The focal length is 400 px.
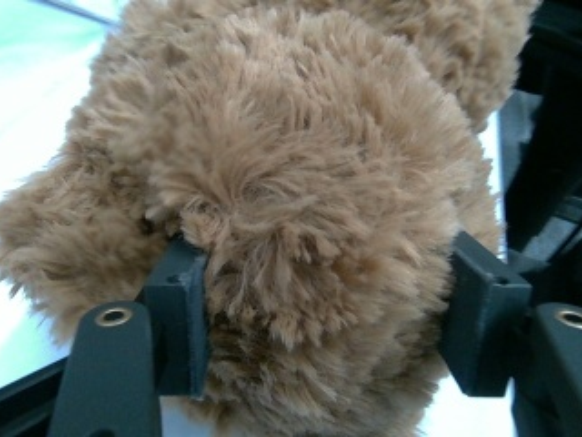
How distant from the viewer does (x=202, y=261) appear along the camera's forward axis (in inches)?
3.23

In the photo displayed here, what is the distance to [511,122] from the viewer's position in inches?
57.16

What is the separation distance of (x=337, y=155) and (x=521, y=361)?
51mm

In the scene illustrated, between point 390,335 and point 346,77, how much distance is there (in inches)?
2.24

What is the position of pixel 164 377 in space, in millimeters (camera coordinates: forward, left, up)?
(74, 24, -30)

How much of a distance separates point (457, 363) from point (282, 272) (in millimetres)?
41

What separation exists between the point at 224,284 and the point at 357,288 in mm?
27

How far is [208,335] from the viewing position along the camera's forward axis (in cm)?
8.4

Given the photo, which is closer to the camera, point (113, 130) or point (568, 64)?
point (113, 130)

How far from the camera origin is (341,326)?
0.079 metres

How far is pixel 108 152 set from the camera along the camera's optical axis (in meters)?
0.095

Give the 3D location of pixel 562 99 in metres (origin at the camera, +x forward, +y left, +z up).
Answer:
(0.387, -0.264, 0.116)

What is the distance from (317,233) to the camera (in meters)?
0.080

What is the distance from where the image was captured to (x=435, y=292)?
85 millimetres

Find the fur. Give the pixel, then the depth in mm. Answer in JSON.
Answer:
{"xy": [288, 155], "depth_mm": 84}

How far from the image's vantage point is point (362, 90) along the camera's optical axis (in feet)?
0.288

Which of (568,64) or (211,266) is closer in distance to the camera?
(211,266)
